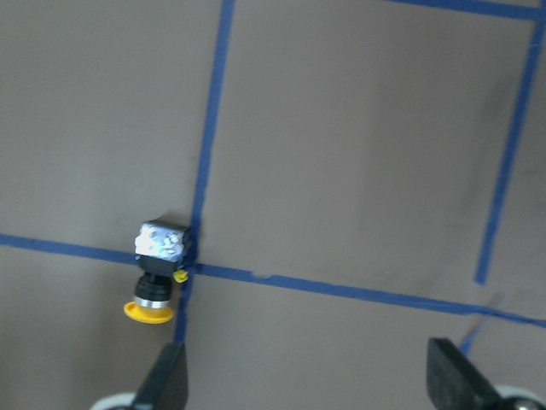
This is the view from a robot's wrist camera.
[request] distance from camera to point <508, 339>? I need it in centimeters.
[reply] 33.3 cm
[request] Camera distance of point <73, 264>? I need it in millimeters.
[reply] 339 mm
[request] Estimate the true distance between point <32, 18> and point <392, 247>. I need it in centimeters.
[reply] 34.7 cm
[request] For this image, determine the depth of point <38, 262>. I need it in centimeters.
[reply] 34.0 cm
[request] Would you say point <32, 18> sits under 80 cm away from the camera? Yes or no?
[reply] Yes
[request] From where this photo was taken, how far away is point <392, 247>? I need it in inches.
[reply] 12.9 in
